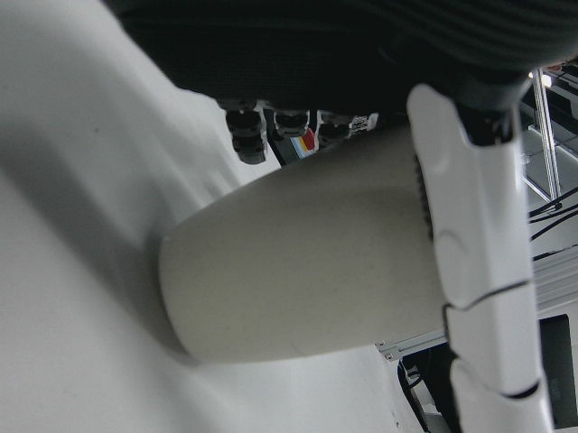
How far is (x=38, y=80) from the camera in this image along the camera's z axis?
138 mm

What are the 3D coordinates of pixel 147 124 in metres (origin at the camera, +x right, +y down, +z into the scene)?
(-0.069, -0.043, 0.201)

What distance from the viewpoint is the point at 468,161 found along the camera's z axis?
2.99 inches

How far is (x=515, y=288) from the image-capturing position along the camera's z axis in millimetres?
81

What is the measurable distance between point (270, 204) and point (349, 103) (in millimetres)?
37

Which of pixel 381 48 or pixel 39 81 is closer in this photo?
pixel 381 48

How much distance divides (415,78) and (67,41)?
0.146 meters

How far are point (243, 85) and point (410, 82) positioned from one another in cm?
3.7

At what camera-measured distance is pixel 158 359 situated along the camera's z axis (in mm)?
139

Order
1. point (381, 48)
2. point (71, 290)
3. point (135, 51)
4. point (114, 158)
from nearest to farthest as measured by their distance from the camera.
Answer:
point (381, 48) → point (71, 290) → point (114, 158) → point (135, 51)

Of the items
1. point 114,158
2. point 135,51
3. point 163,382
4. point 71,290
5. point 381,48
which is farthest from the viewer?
point 135,51

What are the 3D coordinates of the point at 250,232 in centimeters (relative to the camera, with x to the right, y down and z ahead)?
(-1.2, 0.5, 12.0)

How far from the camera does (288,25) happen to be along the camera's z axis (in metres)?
0.082

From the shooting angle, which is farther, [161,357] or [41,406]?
[161,357]

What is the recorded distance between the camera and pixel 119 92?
0.188 m

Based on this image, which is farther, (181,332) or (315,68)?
(181,332)

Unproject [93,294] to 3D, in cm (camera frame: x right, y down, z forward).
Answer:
(-5.8, 2.4, 12.3)

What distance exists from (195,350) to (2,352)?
63 mm

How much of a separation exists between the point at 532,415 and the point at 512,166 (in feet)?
0.185

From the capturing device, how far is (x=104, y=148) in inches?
6.24

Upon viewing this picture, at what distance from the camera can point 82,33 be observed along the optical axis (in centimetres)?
17.8

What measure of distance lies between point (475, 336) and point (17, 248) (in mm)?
110

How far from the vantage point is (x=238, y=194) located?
13.1 centimetres
